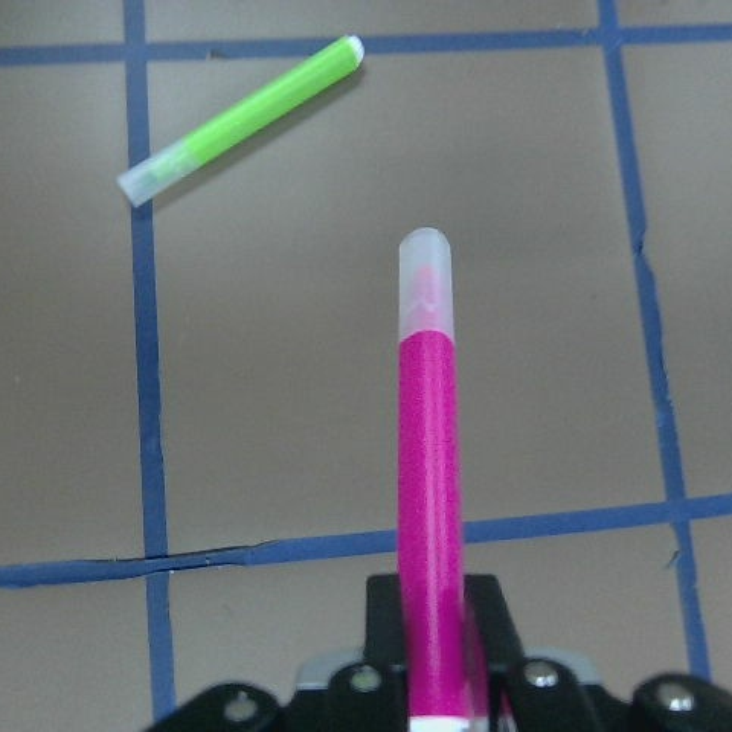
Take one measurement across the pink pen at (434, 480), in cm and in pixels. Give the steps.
Real span ≈ 1.4 cm
Edges: (399, 482), (458, 479)
Span in pixels = sqrt((458 - 399)^2 + (482 - 479)^2) = 59 px
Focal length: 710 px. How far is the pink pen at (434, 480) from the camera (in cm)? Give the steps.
Depth = focal length * real span / span in pixels = 710 * 1.4 / 59 = 16.8 cm
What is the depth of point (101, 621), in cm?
30.4
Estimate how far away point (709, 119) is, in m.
0.361
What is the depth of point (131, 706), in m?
0.300
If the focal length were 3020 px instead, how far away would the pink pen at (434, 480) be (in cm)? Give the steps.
Depth = focal length * real span / span in pixels = 3020 * 1.4 / 59 = 71.7 cm
